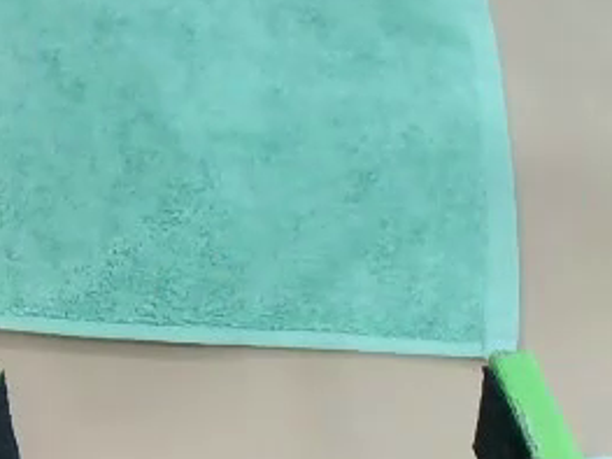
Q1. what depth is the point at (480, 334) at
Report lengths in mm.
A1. The camera is 403 millimeters from the point at (480, 334).

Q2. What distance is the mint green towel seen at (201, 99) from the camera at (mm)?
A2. 446 millimeters from the camera.

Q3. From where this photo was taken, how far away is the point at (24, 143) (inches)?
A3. Somewhere near 16.5 inches.

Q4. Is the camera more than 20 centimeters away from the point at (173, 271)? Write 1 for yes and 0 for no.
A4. 1

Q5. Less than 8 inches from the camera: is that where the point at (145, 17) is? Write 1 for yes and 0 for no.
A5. 0

